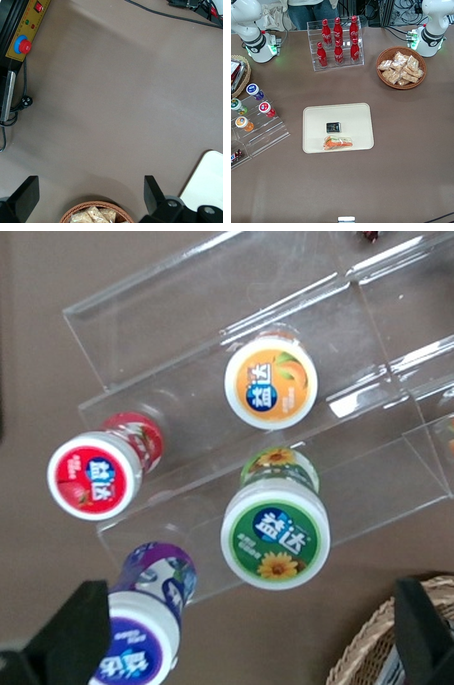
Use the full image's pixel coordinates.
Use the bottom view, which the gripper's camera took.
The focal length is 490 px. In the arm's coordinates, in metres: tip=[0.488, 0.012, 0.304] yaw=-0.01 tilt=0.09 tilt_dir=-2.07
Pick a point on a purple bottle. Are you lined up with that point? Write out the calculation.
Purple bottle: pixel (145, 622)
Spot straight below the gripper: (275, 485)
Offset right in the image ≈ -0.069 m
Offset up in the image ≈ -0.073 m
Image right, in the arm's axes = (cos(yaw), sin(yaw)) = (cos(-0.01), sin(-0.01)) = (1.000, -0.010)
Image up, in the arm's axes = (-sin(yaw), cos(yaw)) = (0.010, 1.000)
Move = offset right * image right + offset up * image up = -0.069 * (1.000, -0.010) + (-0.073) * (0.010, 1.000) = (-0.070, -0.072) m
New position = tip + move = (0.488, 0.012) + (-0.070, -0.072) = (0.418, -0.060) m
Distance to move = sqrt((-0.070)^2 + (-0.072)^2) = 0.100 m
Lined up (within 0.02 m)? 0.100 >= 0.02, so no
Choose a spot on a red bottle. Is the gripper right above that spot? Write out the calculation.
Red bottle: pixel (104, 468)
Spot straight below the gripper: (275, 485)
Offset right in the image ≈ -0.109 m
Offset up in the image ≈ -0.007 m, after correcting for the viewing angle (in raw pixels, the point is above the landing spot)
Image right, in the arm's axes = (cos(yaw), sin(yaw)) = (cos(-0.01), sin(-0.01)) = (1.000, -0.010)
Image up, in the arm's axes = (-sin(yaw), cos(yaw)) = (0.010, 1.000)
Move = offset right * image right + offset up * image up = -0.109 * (1.000, -0.010) + (-0.007) * (0.010, 1.000) = (-0.109, -0.006) m
New position = tip + move = (0.488, 0.012) + (-0.109, -0.006) = (0.379, 0.006) m
Distance to move = sqrt((-0.109)^2 + (-0.006)^2) = 0.109 m
Lined up (within 0.02 m)? 0.109 >= 0.02, so no
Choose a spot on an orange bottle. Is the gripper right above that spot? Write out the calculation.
Orange bottle: pixel (271, 381)
Spot straight below the gripper: (275, 485)
Offset right in the image ≈ -0.004 m
Offset up in the image ≈ 0.046 m
Image right, in the arm's axes = (cos(yaw), sin(yaw)) = (cos(-0.01), sin(-0.01)) = (1.000, -0.010)
Image up, in the arm's axes = (-sin(yaw), cos(yaw)) = (0.010, 1.000)
Move = offset right * image right + offset up * image up = -0.004 * (1.000, -0.010) + 0.046 * (0.010, 1.000) = (-0.004, 0.046) m
New position = tip + move = (0.488, 0.012) + (-0.004, 0.046) = (0.484, 0.058) m
Distance to move = sqrt((-0.004)^2 + 0.046^2) = 0.046 m
Lined up (within 0.02 m)? 0.046 >= 0.02, so no
